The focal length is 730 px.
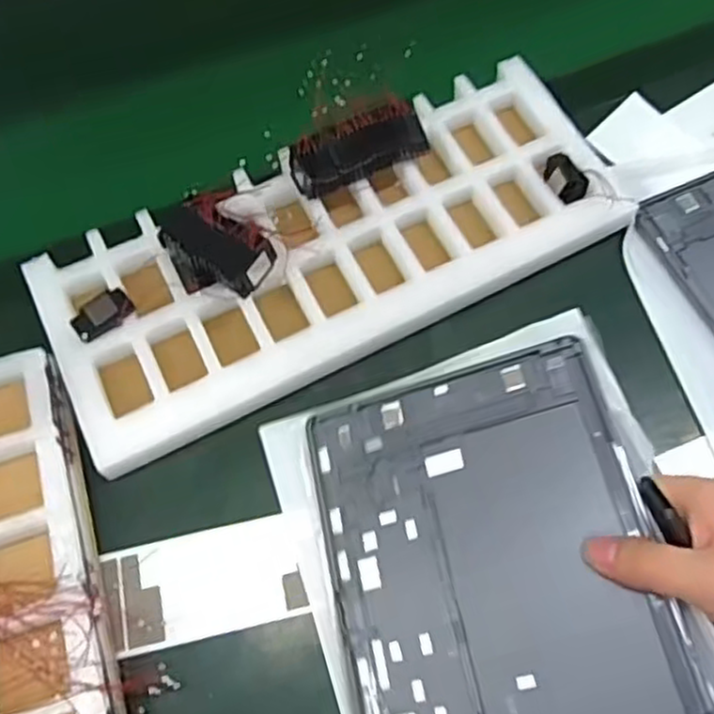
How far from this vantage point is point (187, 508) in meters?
0.425

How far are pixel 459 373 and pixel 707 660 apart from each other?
187 millimetres

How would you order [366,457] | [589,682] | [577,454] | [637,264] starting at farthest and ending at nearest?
[637,264] → [366,457] → [577,454] → [589,682]

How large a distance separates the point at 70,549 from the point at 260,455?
4.52 inches

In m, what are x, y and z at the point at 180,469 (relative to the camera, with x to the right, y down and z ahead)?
(-0.105, 0.067, 0.434)

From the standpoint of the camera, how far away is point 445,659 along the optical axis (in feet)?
1.218

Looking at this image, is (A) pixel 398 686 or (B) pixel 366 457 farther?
(B) pixel 366 457

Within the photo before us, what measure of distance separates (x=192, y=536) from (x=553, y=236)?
0.287m

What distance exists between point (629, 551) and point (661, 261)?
0.215 meters

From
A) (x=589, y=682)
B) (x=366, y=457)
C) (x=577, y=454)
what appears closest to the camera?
(x=589, y=682)

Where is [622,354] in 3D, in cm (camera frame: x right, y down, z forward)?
(17.0, -0.2, 46.7)

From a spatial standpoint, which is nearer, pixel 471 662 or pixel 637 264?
pixel 471 662

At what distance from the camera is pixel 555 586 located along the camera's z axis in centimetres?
36.8

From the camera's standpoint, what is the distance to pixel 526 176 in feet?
1.608

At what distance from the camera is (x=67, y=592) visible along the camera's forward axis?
37.1 centimetres

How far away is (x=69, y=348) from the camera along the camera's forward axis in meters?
0.440

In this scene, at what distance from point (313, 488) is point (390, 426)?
5.7cm

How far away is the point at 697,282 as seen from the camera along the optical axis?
471 millimetres

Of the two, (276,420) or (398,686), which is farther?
(276,420)

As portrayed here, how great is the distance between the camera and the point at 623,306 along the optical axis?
1.558 ft

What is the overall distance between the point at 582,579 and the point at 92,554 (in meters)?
0.261

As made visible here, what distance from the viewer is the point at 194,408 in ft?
1.421

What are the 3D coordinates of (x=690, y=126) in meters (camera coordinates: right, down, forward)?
(0.243, -0.168, 0.529)
